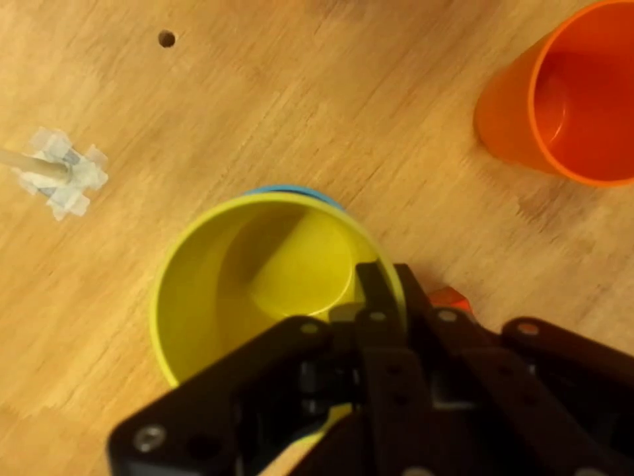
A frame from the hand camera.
From where the picture was taken, point (358,23) is about 0.281 m away.
The real-world distance between point (619,301) and point (534,150) is approximately 0.160 m.
Seen from the camera, point (513,215) lies at a depth of 0.306 m.
Depth comparison of point (534,150) and point (89,141): the farther is point (89,141).
